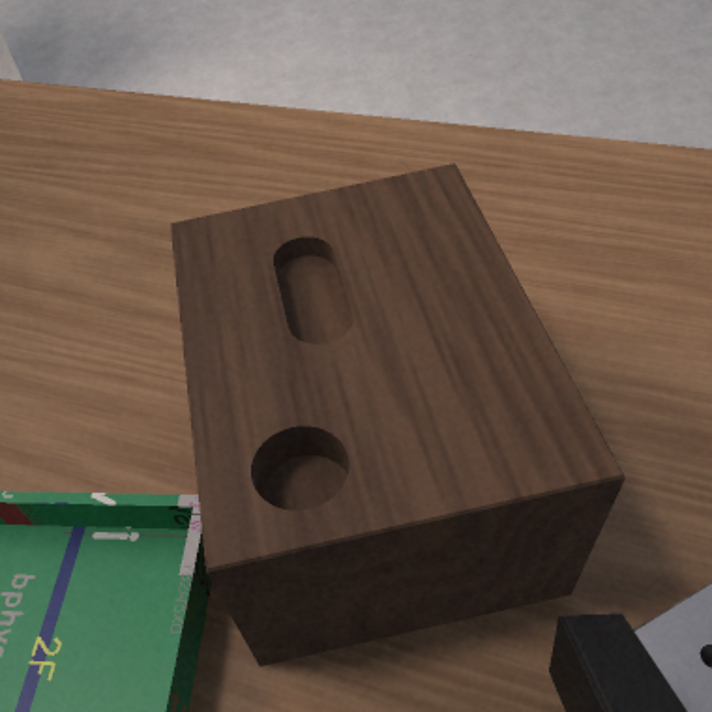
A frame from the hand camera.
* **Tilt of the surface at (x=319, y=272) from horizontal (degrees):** 0 deg
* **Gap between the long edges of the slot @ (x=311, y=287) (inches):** 0.5 inches
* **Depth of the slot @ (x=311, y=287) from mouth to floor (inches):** 0.2 inches
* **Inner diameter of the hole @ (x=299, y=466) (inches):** 0.7 inches
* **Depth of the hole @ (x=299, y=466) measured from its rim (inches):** 0.4 inches
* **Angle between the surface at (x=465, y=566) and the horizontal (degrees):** 90 deg
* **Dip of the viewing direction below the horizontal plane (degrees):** 49 deg
